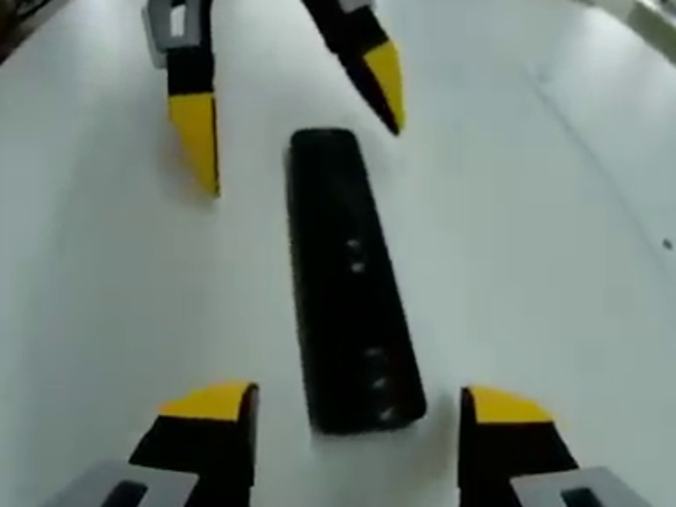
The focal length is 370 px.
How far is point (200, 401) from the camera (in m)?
0.09
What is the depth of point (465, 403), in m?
0.10
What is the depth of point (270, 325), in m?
0.14
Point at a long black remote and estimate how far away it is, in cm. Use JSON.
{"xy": [357, 352], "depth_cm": 12.9}
